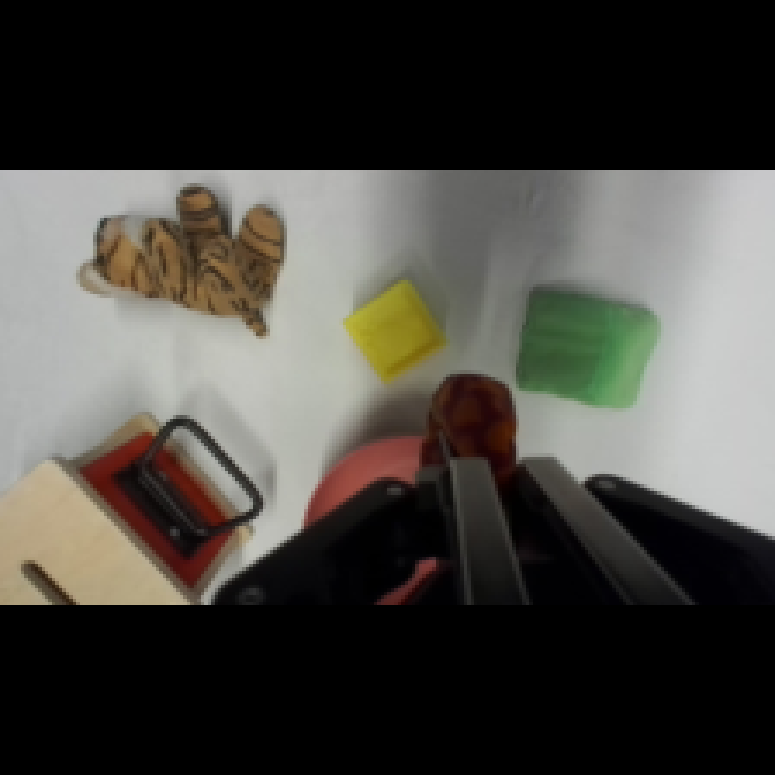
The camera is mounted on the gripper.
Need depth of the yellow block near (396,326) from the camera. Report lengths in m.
0.299 meters
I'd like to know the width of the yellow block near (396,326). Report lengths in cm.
5.4 centimeters
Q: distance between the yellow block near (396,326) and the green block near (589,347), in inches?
5.5 inches
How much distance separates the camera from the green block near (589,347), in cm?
30.0 centimeters
